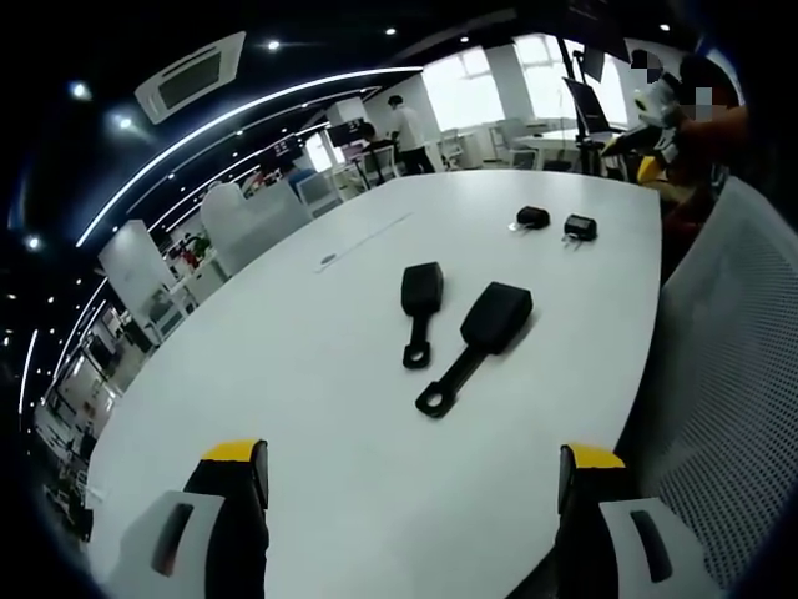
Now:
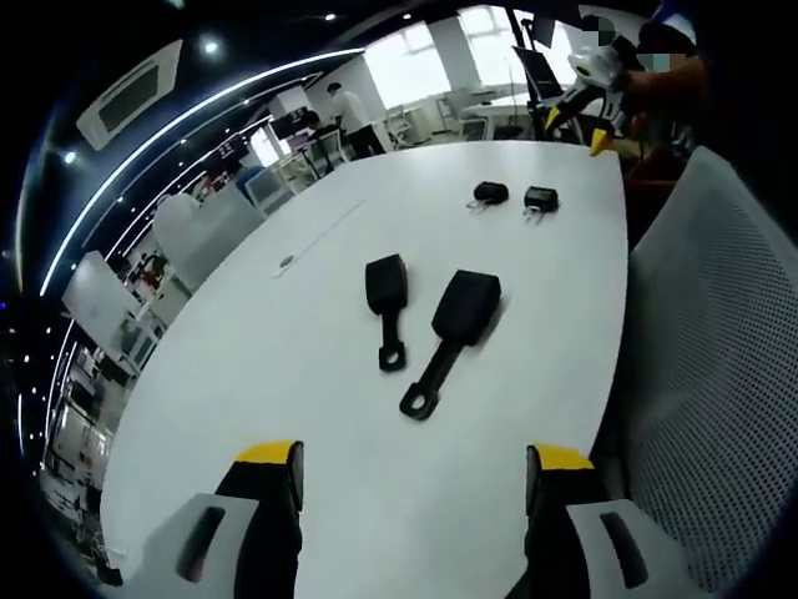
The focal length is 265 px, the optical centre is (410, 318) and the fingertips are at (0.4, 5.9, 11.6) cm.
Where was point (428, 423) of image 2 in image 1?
[443, 422]
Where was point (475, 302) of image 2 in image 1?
[505, 313]
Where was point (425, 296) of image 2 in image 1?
[458, 303]
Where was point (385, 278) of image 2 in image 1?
[422, 283]
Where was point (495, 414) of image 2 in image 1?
[511, 422]
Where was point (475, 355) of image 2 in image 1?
[499, 363]
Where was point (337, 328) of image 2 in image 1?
[367, 324]
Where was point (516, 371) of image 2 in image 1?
[538, 382]
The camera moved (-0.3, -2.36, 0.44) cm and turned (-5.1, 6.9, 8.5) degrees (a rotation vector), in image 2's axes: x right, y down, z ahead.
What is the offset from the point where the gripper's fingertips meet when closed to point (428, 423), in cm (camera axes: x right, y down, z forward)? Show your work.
In image 1: (443, 422)
Lens distortion: small
Corrected for the turn = (443, 422) rotated by (5.1, -6.9, -8.5) degrees = (423, 391)
Parallax in y = 391 - 423 = -32 px
Pixels from centre = 391 - 318 = 73 px
Depth = (focal length * move down - pixels from centre * move ahead) / parallax = (265 * (-2.36) - 73 * 0.44) / (-32) = (-625.4 - 32.12) / (-32) = -657.52 / (-32) = 20.5 cm
Right of the camera ≈ 1.4 cm
Down from the camera ≈ 8.6 cm
Offset = (right, down, depth) - fingertips = (1.4, 8.6, 20.5) - (0.4, 5.9, 11.6) = (1.0, 2.7, 8.9) cm
Between the fingers? no
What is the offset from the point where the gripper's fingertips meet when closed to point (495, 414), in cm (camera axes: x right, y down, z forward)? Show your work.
In image 1: (511, 422)
Lens distortion: noticeable, but triangulation still works here
Corrected for the turn = (511, 422) rotated by (5.1, -6.9, -8.5) degrees = (485, 380)
Parallax in y = 380 - 414 = -34 px
Pixels from centre = 380 - 318 = 62 px
Depth = (focal length * move down - pixels from centre * move ahead) / parallax = (265 * (-2.36) - 62 * 0.44) / (-34) = (-625.4 - 27.28) / (-34) = -652.68 / (-34) = 19.2 cm
Right of the camera ≈ 6.7 cm
Down from the camera ≈ 7.6 cm
Offset = (right, down, depth) - fingertips = (6.7, 7.6, 19.2) - (0.4, 5.9, 11.6) = (6.3, 1.7, 7.6) cm
Between the fingers? no
